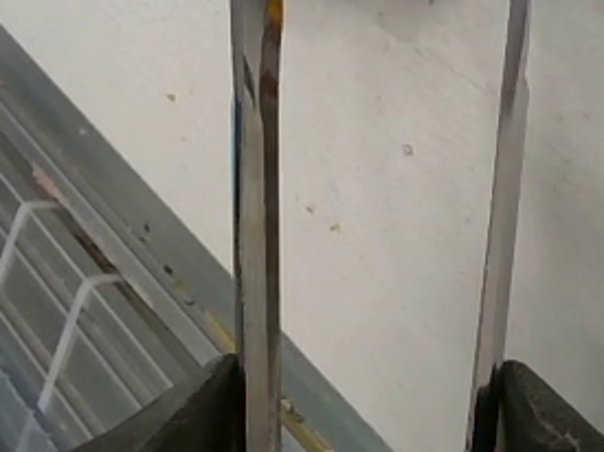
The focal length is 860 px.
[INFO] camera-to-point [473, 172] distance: 21.5 centimetres
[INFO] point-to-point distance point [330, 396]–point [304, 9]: 11.2 centimetres
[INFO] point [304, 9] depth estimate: 25.3 centimetres
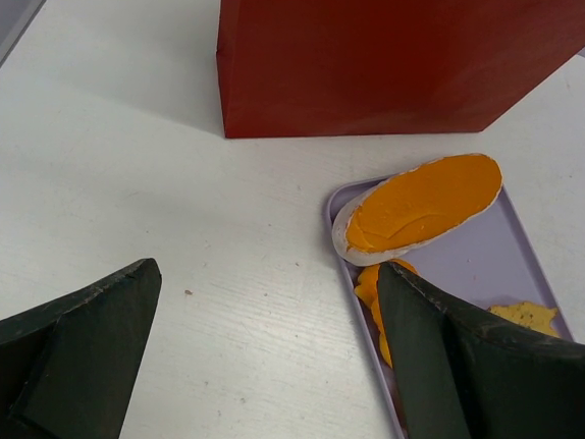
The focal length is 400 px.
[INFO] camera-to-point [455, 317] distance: 9.0 centimetres
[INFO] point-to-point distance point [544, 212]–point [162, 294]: 44.4 centimetres
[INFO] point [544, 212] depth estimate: 48.3 centimetres
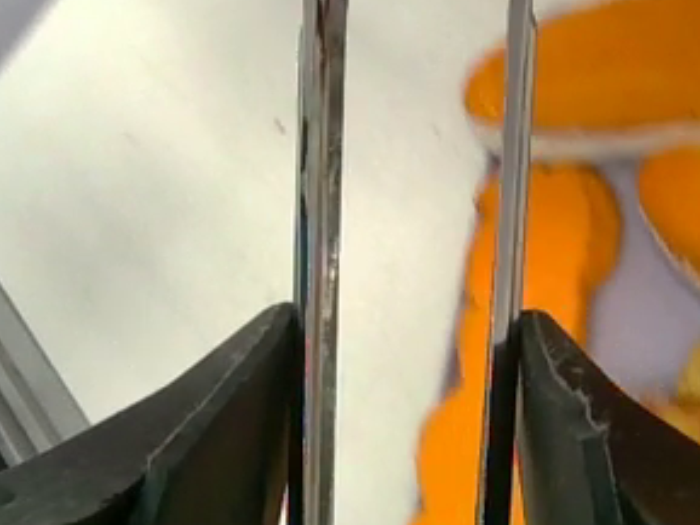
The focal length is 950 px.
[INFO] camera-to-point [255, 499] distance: 11.7 centimetres
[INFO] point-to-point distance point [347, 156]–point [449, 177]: 6.8 centimetres
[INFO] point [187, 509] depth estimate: 8.9 centimetres
